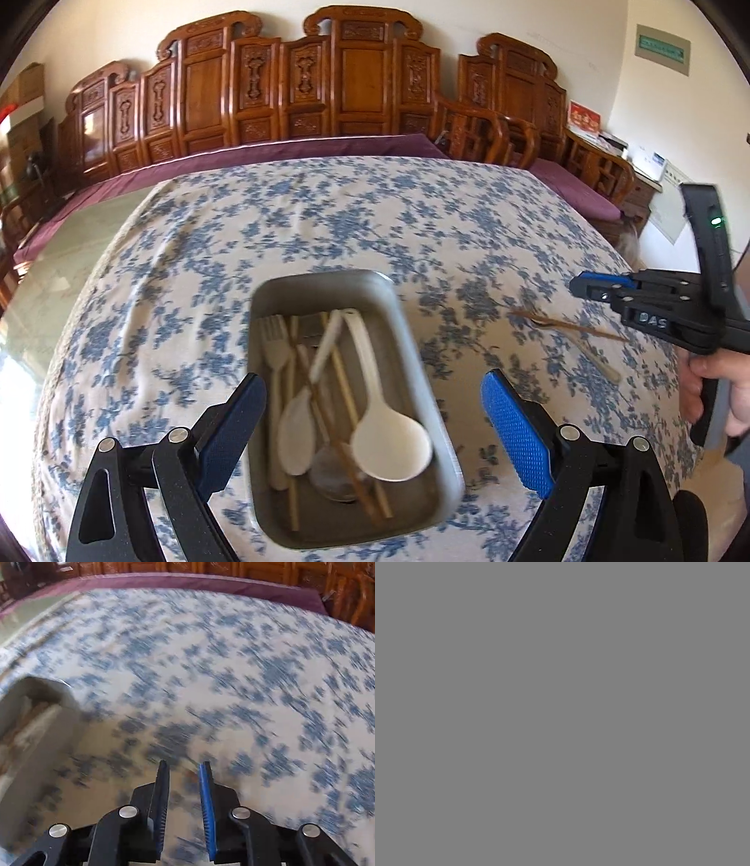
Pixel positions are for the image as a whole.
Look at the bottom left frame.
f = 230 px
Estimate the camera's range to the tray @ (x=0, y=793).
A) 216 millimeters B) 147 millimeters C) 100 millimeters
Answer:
B
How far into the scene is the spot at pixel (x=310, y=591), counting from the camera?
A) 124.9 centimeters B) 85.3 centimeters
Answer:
B
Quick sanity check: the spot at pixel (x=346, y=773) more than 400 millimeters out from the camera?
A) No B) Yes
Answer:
A
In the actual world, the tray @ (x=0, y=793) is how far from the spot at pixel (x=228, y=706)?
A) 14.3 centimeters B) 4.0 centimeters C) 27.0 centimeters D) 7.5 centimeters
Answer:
C
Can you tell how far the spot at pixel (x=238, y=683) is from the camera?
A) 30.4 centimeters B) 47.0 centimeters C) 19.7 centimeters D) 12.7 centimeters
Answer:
A
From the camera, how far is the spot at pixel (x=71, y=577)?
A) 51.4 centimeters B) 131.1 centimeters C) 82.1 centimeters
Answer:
B
